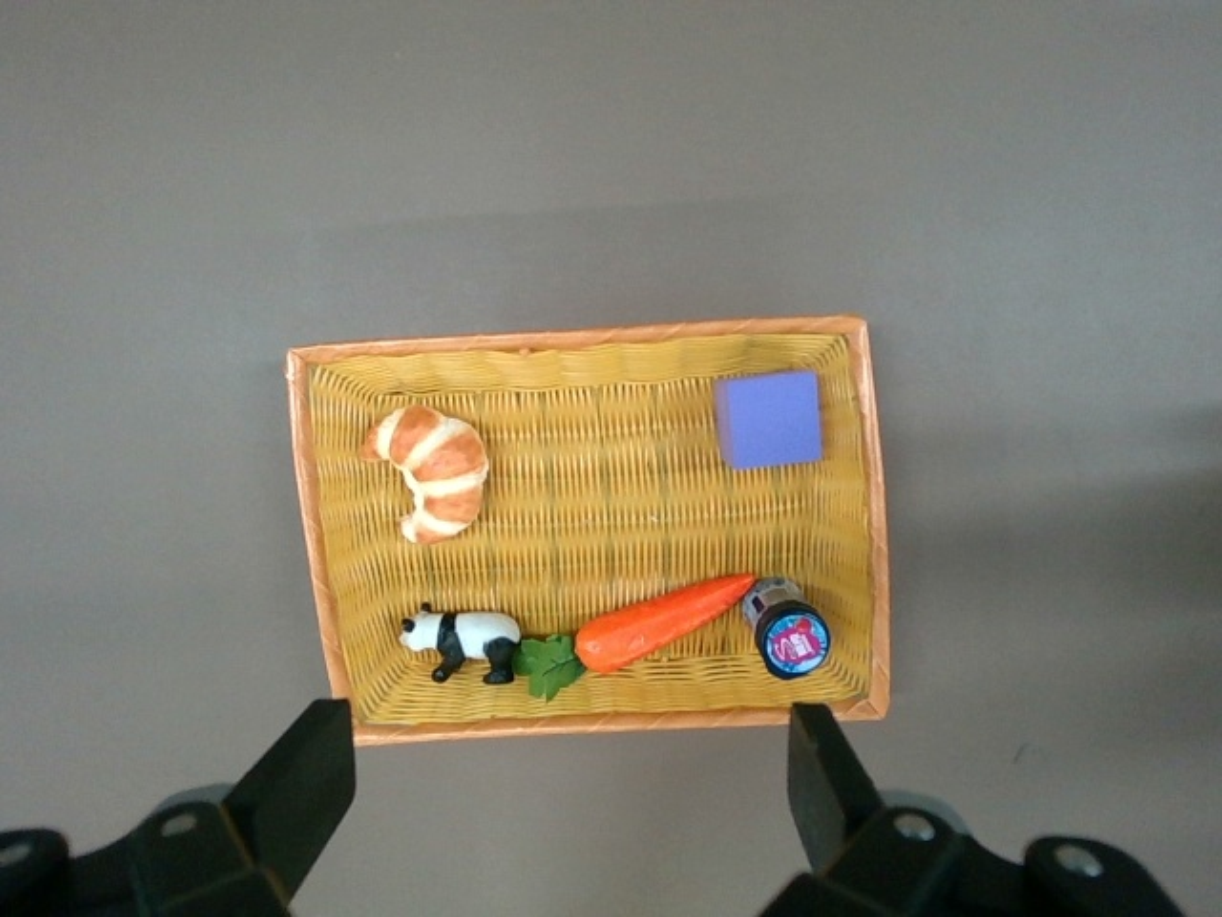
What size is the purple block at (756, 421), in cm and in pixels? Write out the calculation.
True size ≈ 6.7 cm
Edge pixels: (719, 426), (817, 414)
Apparent size = √((817 - 719)² + (426 - 414)²) = 99 px
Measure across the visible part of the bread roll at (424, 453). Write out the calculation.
True size ≈ 9.5 cm
Edge pixels: (401, 410), (464, 527)
Apparent size = √((464 - 401)² + (527 - 410)²) = 133 px
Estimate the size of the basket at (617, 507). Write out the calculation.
True size ≈ 39.5 cm
Edge pixels: (308, 548), (882, 514)
Apparent size = √((882 - 308)² + (548 - 514)²) = 575 px
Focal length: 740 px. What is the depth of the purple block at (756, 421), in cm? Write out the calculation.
Distance = focal length × true size / apparent size = 740 × 6.7 / 99 = 50.1 cm
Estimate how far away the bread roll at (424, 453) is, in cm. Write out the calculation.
Distance = focal length × true size / apparent size = 740 × 9.5 / 133 = 52.9 cm
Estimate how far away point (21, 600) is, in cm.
57.9
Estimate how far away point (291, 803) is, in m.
0.122
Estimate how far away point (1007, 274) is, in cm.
55.4
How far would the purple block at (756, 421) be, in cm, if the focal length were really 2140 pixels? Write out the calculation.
Distance = focal length × true size / apparent size = 2140 × 6.7 / 99 = 144.8 cm
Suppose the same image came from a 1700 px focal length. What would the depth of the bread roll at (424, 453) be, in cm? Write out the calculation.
Distance = focal length × true size / apparent size = 1700 × 9.5 / 133 = 121.4 cm
